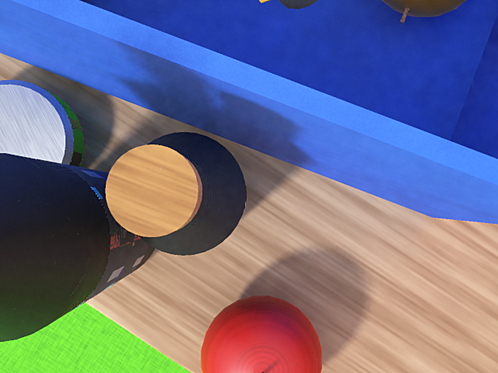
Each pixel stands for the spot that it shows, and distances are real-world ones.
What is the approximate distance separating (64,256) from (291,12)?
0.270 metres

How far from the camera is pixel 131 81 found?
29.5cm

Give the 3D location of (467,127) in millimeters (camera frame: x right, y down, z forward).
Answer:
(147, -40, 389)

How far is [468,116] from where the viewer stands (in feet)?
1.300

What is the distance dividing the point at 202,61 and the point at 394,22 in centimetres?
26.1

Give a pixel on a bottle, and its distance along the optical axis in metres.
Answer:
(173,193), 0.187 metres

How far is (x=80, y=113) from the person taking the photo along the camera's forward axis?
41.9 cm

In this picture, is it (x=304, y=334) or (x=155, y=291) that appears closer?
(x=304, y=334)

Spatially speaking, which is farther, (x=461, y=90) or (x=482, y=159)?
(x=461, y=90)

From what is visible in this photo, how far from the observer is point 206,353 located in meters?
0.362

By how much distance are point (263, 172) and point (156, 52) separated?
226mm

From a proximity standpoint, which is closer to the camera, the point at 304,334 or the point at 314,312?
the point at 304,334

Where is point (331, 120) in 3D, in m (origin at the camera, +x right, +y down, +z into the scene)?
(0.028, -0.023, 0.198)

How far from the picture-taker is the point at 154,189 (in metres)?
0.187

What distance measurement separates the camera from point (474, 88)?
0.406 meters

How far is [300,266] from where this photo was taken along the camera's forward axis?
41.7 centimetres

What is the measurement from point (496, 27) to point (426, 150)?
258 millimetres

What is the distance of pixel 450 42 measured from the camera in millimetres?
417
